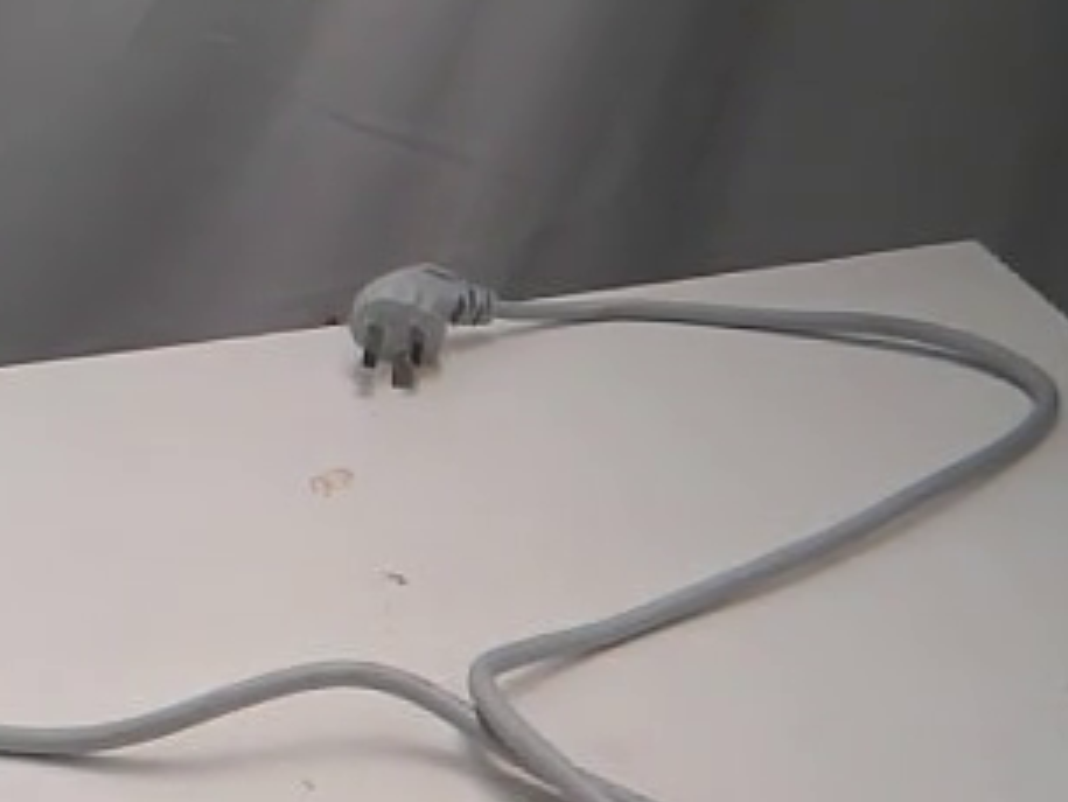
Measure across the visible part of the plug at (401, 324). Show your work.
True span: about 4.8 cm
Edges: (361, 359), (457, 277)
Span in pixels = sqrt((457 - 361)^2 + (359 - 277)^2) = 126 px
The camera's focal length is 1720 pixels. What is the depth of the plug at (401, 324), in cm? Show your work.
Depth = focal length * true span / span in pixels = 1720 * 4.8 / 126 = 65.5 cm
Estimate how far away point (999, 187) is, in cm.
99.0
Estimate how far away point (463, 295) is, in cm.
64.9
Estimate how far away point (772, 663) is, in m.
0.464
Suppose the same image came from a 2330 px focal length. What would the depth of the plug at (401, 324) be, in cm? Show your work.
Depth = focal length * true span / span in pixels = 2330 * 4.8 / 126 = 88.8 cm
